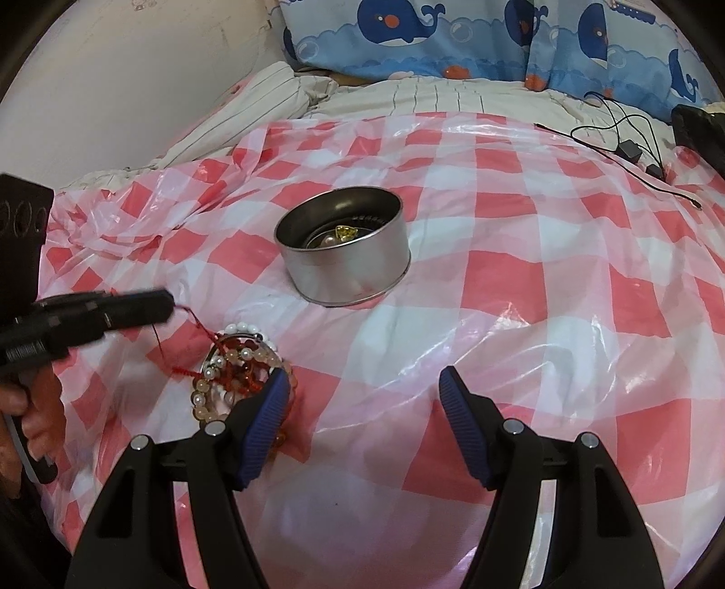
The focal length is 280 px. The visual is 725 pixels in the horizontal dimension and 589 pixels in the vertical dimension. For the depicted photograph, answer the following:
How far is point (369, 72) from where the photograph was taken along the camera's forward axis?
66.5 centimetres

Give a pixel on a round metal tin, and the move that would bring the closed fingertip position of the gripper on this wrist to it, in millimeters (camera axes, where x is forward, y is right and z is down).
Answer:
(344, 267), offset (45, -13, -59)

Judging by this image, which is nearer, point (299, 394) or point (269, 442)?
point (269, 442)

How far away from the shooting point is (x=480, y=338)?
14.3 centimetres

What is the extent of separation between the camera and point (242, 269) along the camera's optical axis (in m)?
0.225

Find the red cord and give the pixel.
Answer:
(199, 324)

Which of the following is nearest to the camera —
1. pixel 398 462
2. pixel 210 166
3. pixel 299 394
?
pixel 398 462

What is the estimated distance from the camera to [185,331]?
0.659ft

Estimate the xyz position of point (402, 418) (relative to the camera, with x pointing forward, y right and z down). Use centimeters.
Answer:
(13.0, 1.9, 5.7)

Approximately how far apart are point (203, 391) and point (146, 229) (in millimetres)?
322

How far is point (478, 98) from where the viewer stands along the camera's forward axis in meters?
0.479

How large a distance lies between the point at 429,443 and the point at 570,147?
468 millimetres

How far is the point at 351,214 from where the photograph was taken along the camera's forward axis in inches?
9.37

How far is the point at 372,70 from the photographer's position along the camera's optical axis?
65.8 cm

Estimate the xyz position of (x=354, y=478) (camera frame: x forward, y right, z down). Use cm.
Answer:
(10.8, -0.4, 7.8)

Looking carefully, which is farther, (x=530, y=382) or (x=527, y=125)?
(x=527, y=125)

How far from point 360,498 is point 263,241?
23.1cm

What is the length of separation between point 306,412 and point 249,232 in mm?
191

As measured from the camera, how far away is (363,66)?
65.3cm
